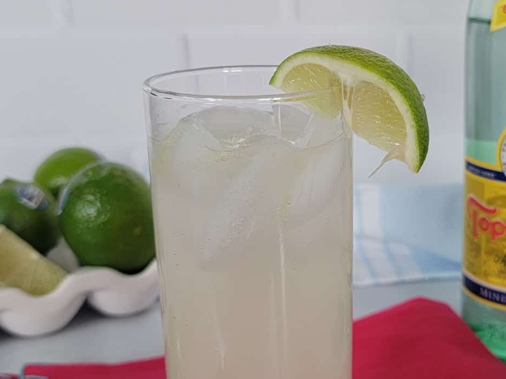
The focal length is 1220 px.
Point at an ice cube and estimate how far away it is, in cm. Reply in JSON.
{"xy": [243, 206], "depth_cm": 36.2}
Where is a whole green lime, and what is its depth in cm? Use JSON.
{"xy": [109, 218], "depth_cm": 59.7}
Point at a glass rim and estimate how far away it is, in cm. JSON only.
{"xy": [220, 97], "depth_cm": 34.8}
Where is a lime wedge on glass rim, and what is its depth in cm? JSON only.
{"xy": [364, 96], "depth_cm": 36.8}
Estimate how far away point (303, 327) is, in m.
0.38
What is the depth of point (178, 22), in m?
0.72
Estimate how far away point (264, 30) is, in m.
0.72
